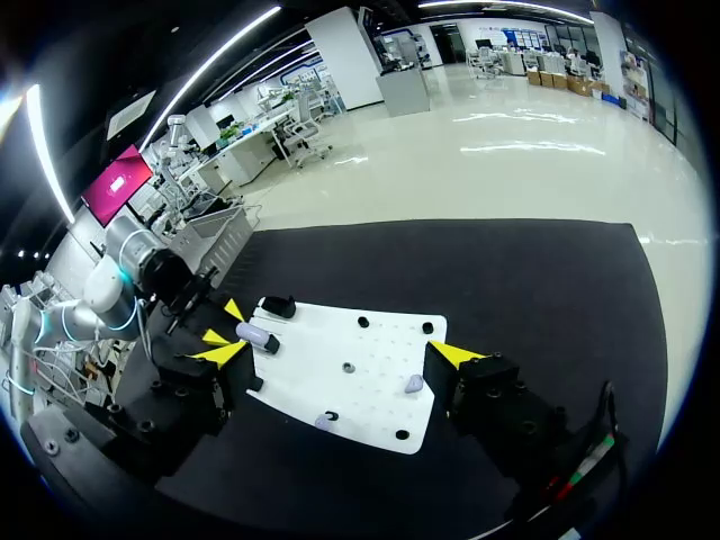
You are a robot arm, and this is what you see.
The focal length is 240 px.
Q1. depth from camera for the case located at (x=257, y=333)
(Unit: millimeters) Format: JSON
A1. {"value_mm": 291}

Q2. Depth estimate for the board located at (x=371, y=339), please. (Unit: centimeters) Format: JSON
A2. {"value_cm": 27.3}

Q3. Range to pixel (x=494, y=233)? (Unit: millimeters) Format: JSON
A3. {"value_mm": 304}

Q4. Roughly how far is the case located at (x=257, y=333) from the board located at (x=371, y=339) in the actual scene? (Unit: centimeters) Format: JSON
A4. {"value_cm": 14.9}

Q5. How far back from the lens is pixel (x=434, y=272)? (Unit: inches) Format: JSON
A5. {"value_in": 12.0}

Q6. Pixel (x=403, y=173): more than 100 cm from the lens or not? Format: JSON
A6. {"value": true}

